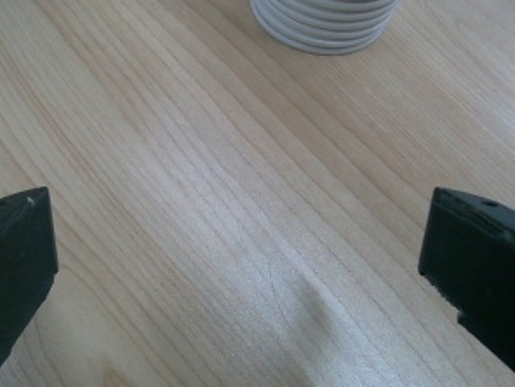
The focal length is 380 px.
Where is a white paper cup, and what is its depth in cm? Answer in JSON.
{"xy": [322, 7], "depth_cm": 16.3}
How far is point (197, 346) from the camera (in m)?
0.123
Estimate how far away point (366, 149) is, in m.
0.161
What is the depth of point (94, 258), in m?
0.134
